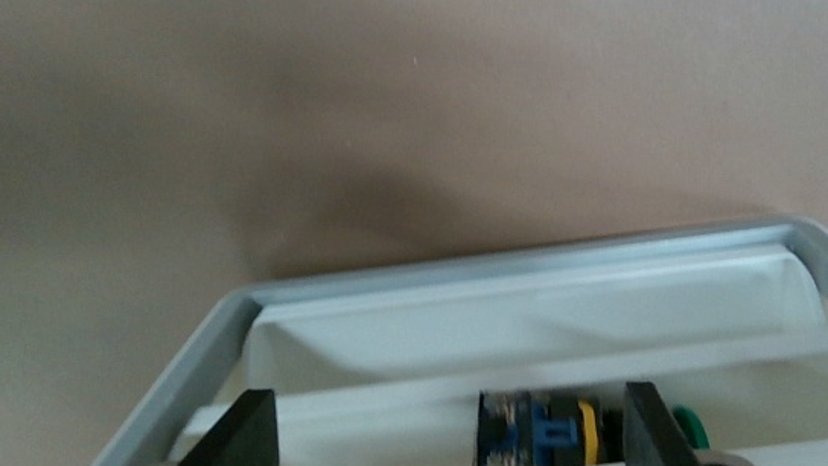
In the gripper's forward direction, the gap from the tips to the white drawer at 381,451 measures 2 in.
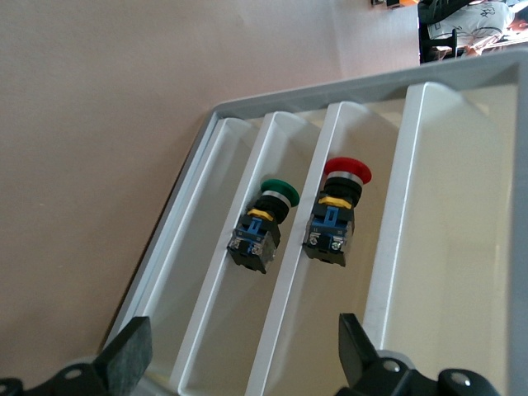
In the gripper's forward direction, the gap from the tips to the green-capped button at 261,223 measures 4 in.
